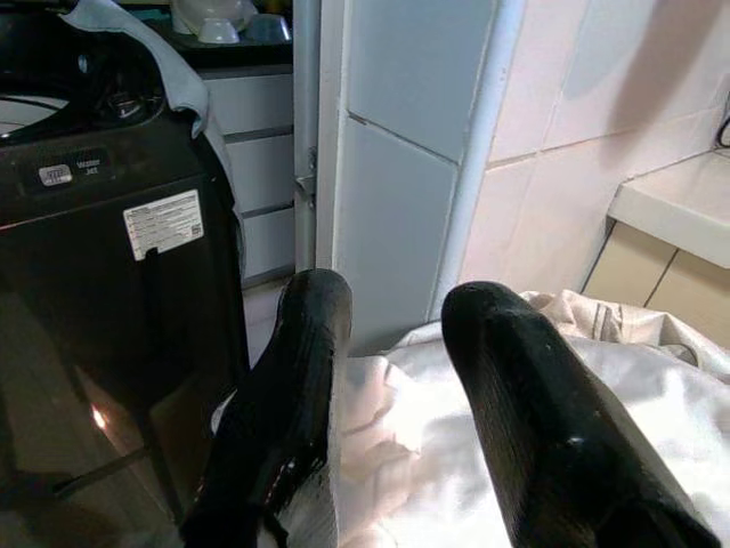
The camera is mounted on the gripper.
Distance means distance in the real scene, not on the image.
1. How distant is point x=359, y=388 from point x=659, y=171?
roughly 404 mm
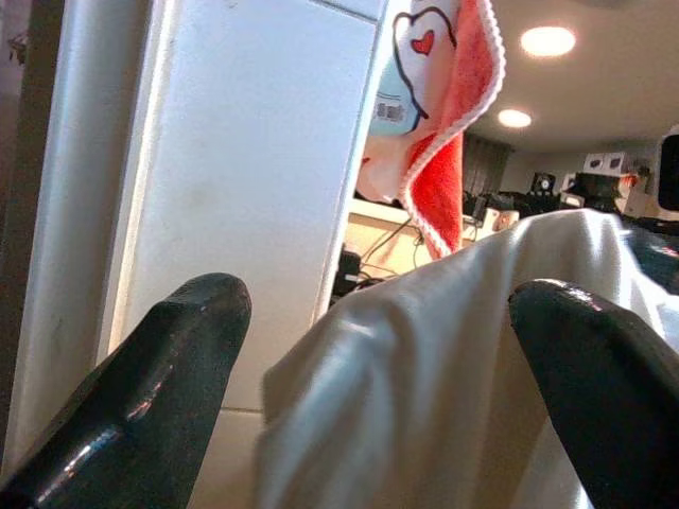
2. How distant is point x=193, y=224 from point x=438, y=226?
roughly 260 mm
